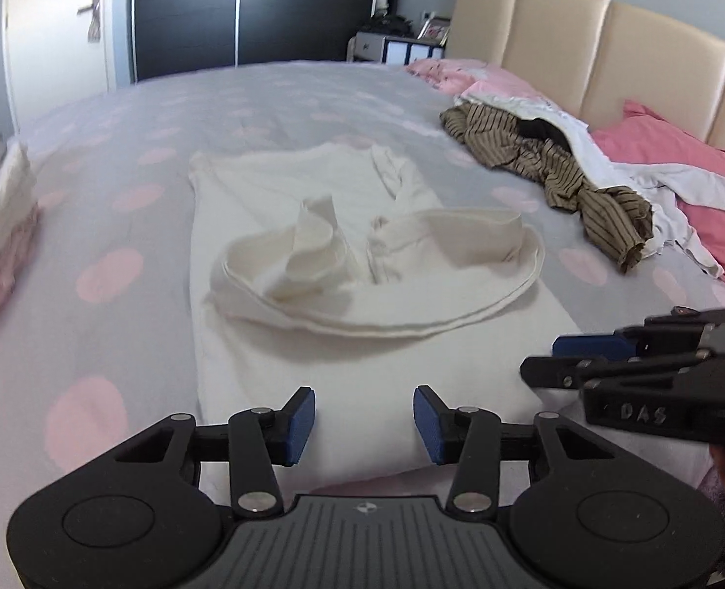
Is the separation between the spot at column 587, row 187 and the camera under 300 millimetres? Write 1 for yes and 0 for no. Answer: 0
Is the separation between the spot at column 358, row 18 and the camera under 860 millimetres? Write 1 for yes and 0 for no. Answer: 0
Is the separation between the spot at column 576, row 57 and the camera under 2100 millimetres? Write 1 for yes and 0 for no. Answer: 1
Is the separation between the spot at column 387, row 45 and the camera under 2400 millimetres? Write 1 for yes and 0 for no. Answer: 1
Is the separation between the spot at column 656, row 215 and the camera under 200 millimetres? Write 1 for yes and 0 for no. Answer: 0
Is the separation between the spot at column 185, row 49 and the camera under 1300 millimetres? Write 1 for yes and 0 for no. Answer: 0
